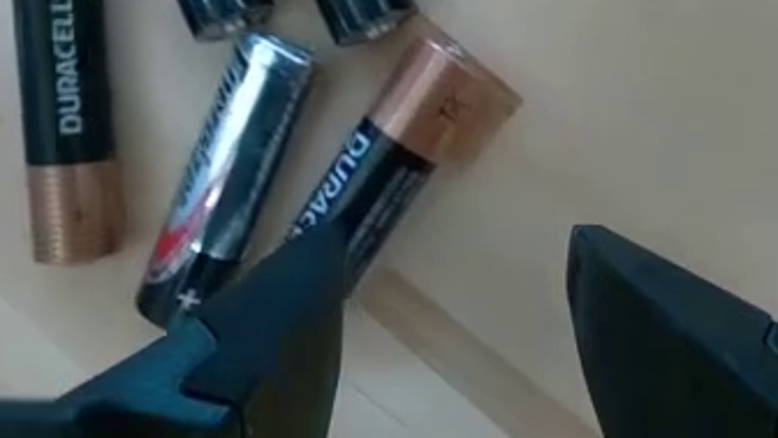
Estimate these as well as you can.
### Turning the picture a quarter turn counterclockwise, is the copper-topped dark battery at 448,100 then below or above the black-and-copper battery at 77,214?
Above

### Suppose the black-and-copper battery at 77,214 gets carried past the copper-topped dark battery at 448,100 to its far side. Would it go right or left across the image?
Right

